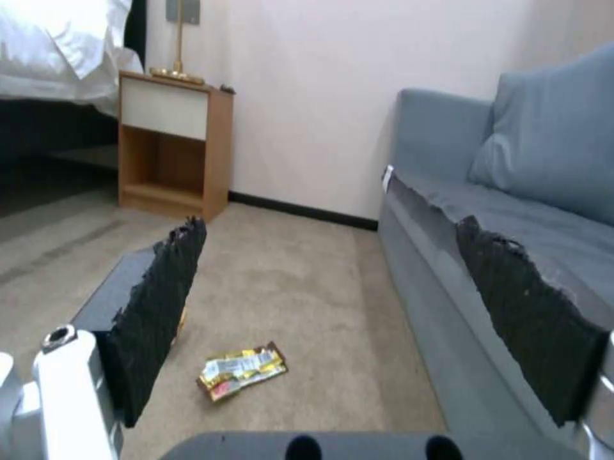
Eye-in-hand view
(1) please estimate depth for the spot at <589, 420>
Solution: 7.4 cm
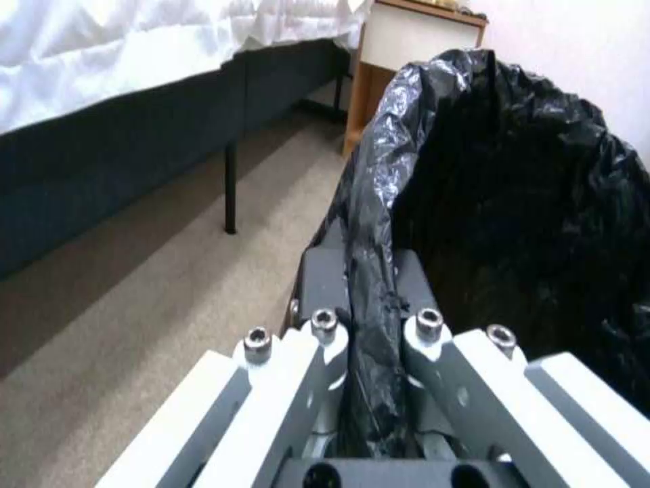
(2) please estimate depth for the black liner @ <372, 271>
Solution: 10.2 cm
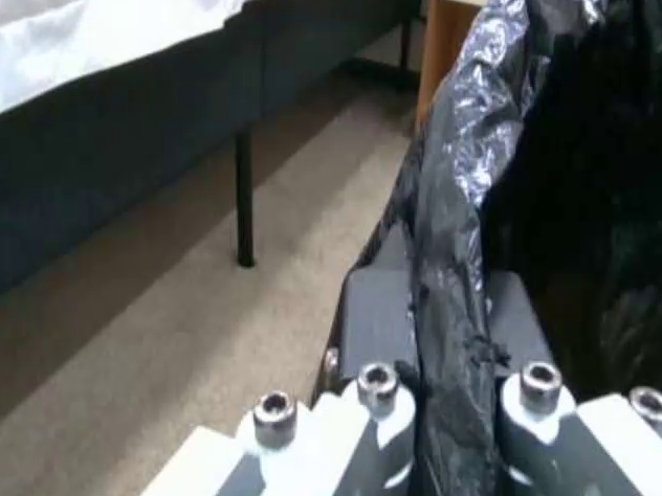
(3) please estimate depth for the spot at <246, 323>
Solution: 73.3 cm
